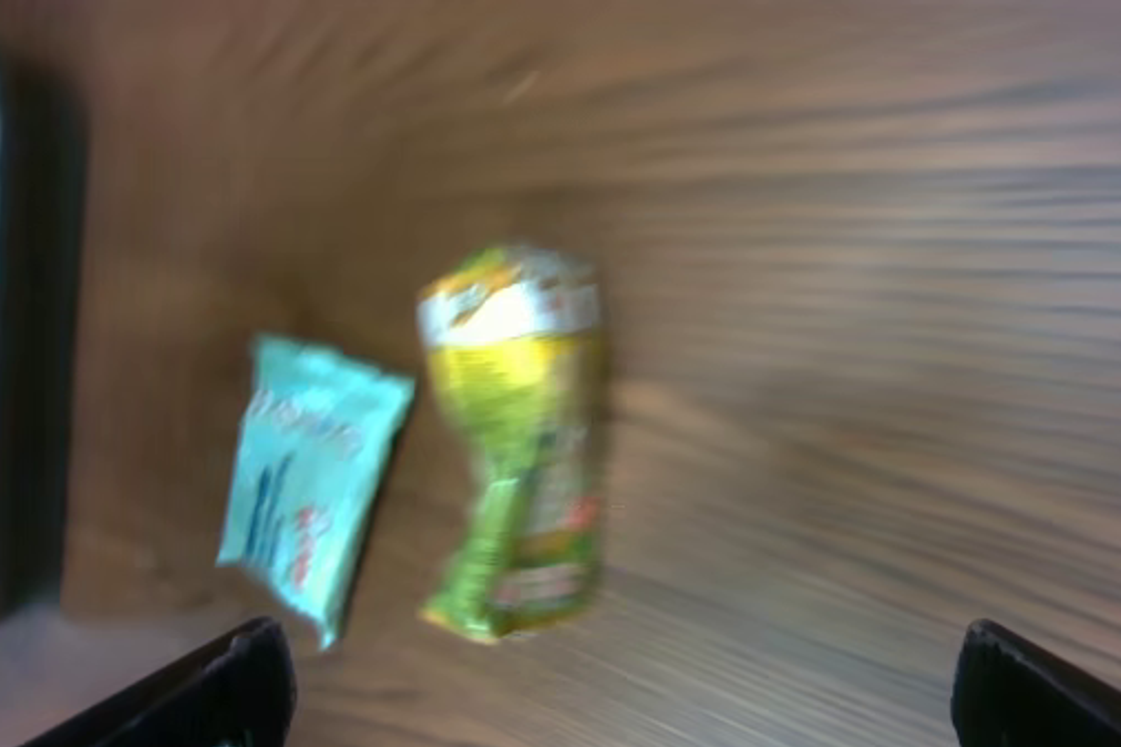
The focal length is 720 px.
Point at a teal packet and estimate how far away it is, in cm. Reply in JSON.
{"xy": [324, 417], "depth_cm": 31.2}
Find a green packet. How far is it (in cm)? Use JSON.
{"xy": [510, 324], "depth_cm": 23.2}
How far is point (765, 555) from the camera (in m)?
0.258
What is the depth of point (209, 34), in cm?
35.6
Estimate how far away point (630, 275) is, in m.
0.272
